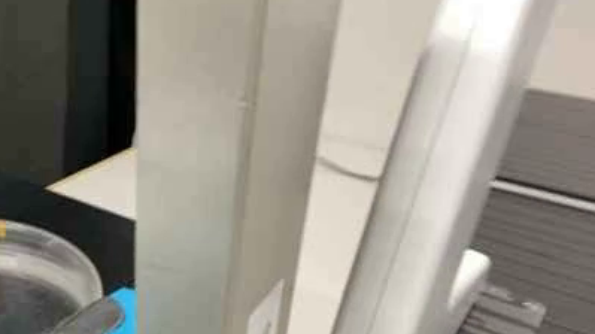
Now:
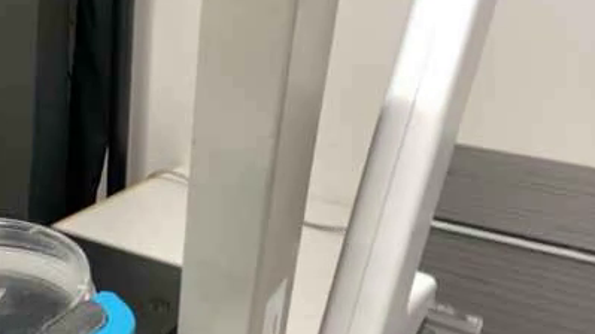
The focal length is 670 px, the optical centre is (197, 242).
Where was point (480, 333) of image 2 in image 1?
[541, 324]
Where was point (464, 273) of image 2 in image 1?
[528, 247]
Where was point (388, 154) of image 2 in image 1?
[426, 116]
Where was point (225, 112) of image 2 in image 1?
[179, 62]
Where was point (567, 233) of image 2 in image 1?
out of view
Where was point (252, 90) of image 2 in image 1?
[214, 29]
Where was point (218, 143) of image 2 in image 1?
[172, 107]
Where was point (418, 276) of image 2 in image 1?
[467, 254]
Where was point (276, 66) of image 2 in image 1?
out of view
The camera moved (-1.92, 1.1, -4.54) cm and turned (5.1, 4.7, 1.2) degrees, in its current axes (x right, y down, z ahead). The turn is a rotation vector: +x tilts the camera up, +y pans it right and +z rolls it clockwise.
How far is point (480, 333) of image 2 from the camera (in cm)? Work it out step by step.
Match in image 1: (541, 324)
Lens distortion: small
Corrected for the turn = (541, 324) rotated by (-5.1, -4.7, -1.2) degrees = (481, 375)
Parallax in y = 375 - 333 = 42 px
Pixels from centre = 375 - 242 = 133 px
Depth = (focal length * move down - pixels from centre * move ahead) / parallax = (670 * 1.1 - 133 * (-4.54)) / 42 = (737 - (-603.82)) / 42 = 1340.82 / 42 = 31.9 cm
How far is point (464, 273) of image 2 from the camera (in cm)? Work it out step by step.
Match in image 1: (528, 247)
Lens distortion: small
Corrected for the turn = (528, 247) rotated by (-5.1, -4.7, -1.2) degrees = (464, 299)
Parallax in y = 299 - 273 = 26 px
Pixels from centre = 299 - 242 = 57 px
Depth = (focal length * move down - pixels from centre * move ahead) / parallax = (670 * 1.1 - 57 * (-4.54)) / 26 = (737 - (-258.78)) / 26 = 995.78 / 26 = 38.3 cm
